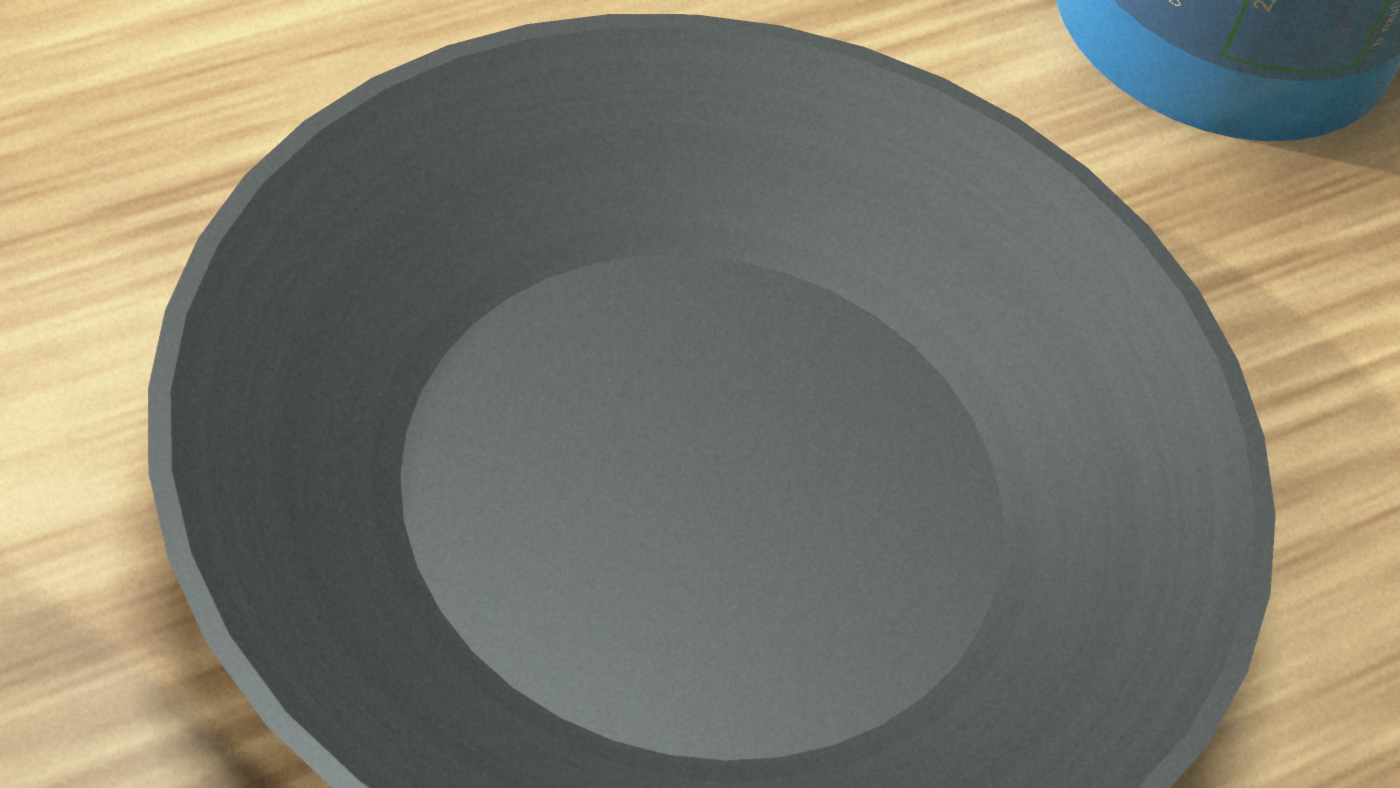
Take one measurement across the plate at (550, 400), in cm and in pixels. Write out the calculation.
Real span ≈ 15.6 cm
Edges: (148, 400), (1251, 400)
Span in the image = 1251 - 148 = 1103 px
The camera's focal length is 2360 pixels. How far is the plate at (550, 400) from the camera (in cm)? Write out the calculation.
Depth = focal length × real span / span in the image = 2360 × 15.6 / 1103 = 33.4 cm
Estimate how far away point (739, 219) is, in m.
0.370
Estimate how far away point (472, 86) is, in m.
0.361
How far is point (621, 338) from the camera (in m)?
0.356
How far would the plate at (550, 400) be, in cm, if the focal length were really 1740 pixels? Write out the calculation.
Depth = focal length × real span / span in the image = 1740 × 15.6 / 1103 = 24.6 cm
